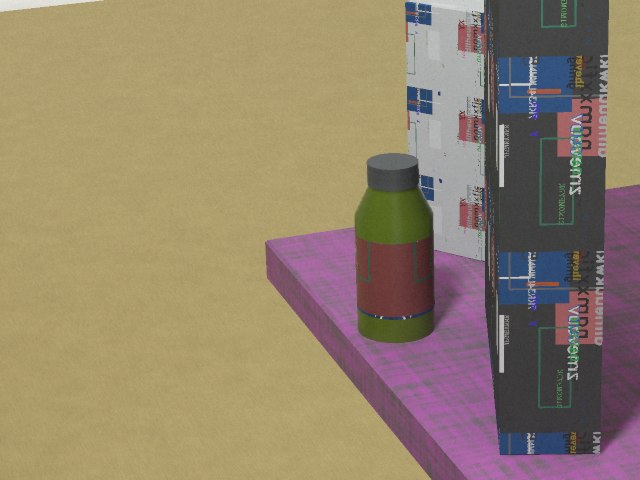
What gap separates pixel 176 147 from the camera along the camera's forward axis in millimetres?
4117

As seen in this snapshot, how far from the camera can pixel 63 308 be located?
3313mm

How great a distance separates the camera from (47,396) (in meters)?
2.988

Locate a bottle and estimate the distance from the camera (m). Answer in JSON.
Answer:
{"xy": [394, 253], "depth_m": 1.104}

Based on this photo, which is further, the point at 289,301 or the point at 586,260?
the point at 289,301

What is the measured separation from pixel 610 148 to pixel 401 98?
0.584 metres

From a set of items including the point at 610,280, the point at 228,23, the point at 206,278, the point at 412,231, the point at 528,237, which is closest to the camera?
the point at 528,237

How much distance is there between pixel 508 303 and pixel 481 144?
10.55 inches

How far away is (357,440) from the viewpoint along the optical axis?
281.2 cm

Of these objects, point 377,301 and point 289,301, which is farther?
point 289,301

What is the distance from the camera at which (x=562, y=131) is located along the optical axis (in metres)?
0.924

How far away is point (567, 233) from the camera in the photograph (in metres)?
0.943

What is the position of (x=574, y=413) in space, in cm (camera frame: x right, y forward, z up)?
(13.0, 97.8, -8.9)

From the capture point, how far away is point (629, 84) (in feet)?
14.547

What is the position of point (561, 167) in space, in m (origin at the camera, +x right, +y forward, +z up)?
(0.117, 0.931, 0.035)

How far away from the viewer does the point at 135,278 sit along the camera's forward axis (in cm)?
343.0

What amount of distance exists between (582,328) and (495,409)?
9.5 centimetres

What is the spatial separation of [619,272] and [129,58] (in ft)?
12.038
